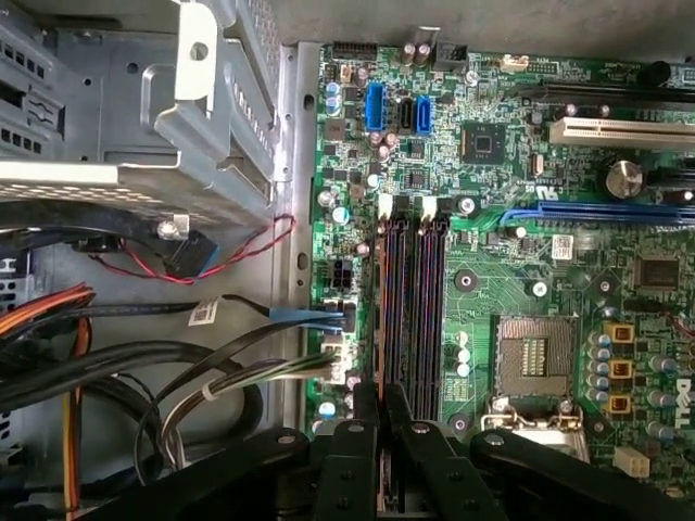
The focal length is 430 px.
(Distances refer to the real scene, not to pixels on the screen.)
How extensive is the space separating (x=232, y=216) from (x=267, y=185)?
26 mm

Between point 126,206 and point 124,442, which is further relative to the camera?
point 124,442

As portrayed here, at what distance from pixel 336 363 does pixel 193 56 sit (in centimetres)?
14.8

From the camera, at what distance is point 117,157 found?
8.97 inches

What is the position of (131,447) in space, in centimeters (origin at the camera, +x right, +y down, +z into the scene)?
(-11.7, 9.9, 23.0)

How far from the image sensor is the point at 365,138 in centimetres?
21.9

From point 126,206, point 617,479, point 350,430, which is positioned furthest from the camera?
point 126,206

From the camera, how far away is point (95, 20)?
0.216m

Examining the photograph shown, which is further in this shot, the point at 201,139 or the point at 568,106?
the point at 568,106

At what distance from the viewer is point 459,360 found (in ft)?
0.724

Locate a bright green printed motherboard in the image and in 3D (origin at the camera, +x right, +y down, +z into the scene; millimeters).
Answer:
[500,272], at (79, 4, 224)

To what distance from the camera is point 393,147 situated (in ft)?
0.711

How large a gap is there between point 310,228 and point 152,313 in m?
0.093

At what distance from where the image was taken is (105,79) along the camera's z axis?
227 millimetres

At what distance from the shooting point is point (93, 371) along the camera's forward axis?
166mm

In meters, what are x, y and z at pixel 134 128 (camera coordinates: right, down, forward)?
(-0.115, -0.073, 0.228)

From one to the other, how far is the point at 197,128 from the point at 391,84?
15.6cm

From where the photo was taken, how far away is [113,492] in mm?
191
